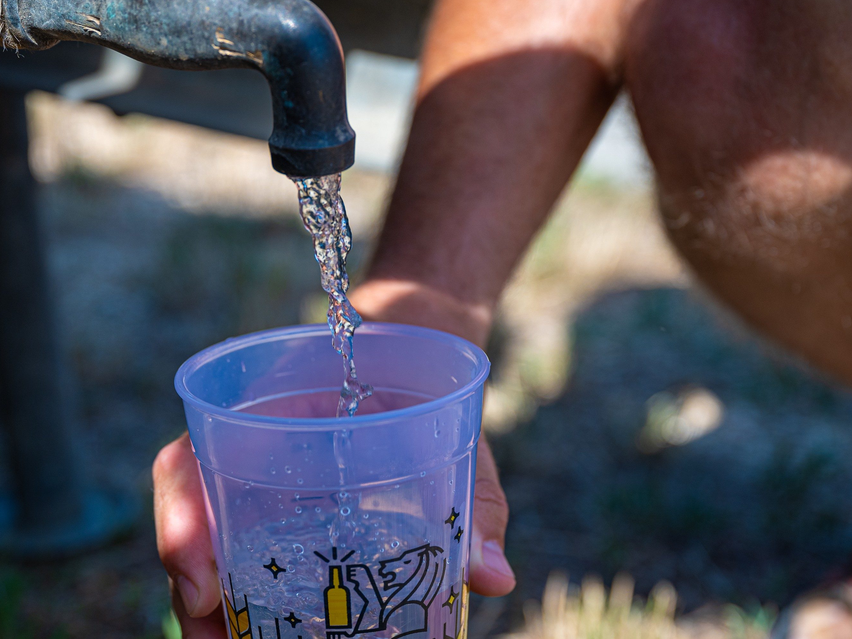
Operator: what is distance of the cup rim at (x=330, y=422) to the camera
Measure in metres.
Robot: 0.416 metres
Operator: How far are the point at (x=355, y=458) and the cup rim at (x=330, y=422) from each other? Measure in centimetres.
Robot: 1.5 centimetres
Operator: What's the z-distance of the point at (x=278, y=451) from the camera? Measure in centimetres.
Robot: 42.7 centimetres
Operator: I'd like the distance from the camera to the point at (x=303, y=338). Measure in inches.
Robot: 19.5 inches
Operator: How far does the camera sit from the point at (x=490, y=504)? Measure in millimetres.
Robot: 515 millimetres
